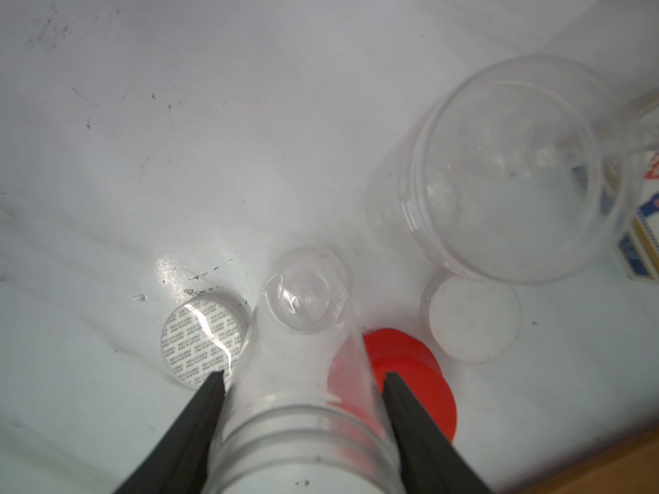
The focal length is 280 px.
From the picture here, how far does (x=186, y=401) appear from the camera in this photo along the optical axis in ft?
0.605

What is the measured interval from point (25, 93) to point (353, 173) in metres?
0.230

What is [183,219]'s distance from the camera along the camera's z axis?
0.579ft

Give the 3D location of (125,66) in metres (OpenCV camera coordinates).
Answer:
(-0.137, -0.113, 0.168)

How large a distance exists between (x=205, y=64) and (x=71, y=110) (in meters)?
0.098

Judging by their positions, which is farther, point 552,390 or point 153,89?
point 552,390

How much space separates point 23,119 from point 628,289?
16.10 inches

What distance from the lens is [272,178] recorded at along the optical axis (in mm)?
177

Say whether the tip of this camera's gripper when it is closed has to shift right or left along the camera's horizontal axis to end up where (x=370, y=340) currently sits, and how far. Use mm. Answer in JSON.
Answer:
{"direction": "right", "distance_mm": 33}

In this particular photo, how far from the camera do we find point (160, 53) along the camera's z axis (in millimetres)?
169

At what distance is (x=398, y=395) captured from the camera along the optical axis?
8.4 centimetres

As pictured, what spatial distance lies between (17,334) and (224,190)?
17.6cm

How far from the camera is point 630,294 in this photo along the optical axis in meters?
0.191

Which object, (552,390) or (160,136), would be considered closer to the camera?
(160,136)

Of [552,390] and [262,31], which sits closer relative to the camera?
[262,31]

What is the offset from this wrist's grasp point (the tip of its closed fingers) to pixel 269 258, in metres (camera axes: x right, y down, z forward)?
(-0.032, -0.041, 0.084)

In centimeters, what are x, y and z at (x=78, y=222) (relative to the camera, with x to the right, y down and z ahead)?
(-17.3, -1.6, 17.3)

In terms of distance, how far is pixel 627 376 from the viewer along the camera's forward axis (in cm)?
19.4

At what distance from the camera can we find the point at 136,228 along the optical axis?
17.5 centimetres

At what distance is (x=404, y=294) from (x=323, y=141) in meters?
0.106

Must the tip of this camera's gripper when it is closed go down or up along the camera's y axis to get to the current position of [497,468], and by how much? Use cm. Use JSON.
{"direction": "down", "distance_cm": 8.6}

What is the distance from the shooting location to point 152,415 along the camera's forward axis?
0.184m

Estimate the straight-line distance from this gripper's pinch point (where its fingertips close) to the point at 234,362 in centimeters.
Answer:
10.1

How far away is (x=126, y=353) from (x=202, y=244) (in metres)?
0.089

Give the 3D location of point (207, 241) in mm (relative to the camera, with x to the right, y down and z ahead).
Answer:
(-82, -4, 178)
